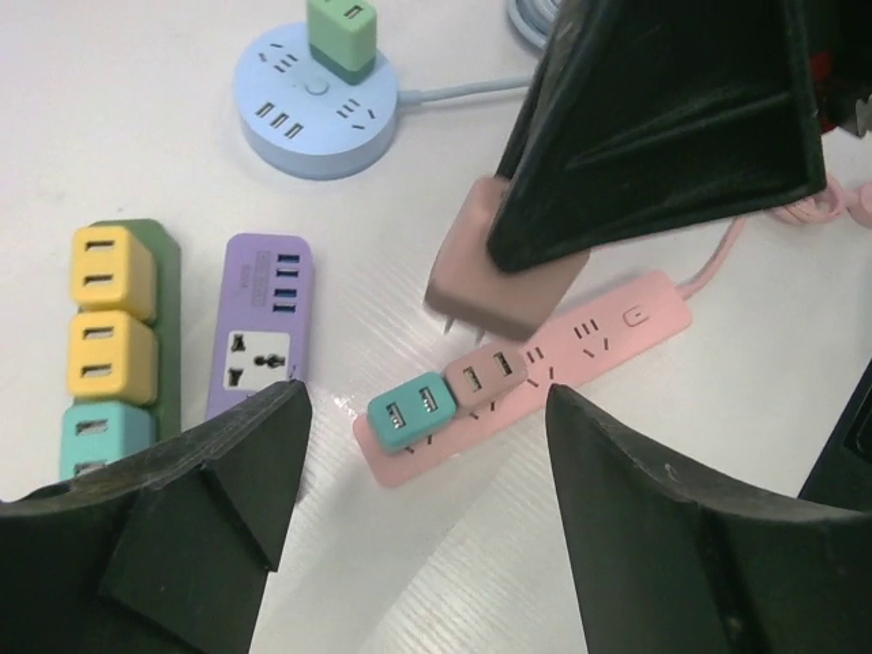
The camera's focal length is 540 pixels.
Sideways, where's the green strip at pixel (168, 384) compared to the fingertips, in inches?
left: 5.8 in
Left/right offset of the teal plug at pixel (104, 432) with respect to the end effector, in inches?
left: 5.7 in
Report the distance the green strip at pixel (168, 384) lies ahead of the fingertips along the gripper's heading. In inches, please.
around 3.1 in
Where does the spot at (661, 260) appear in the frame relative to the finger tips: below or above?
above
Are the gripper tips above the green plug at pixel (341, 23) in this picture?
no
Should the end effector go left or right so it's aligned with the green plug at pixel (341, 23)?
left
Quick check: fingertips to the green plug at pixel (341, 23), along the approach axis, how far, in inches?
around 10.1 in
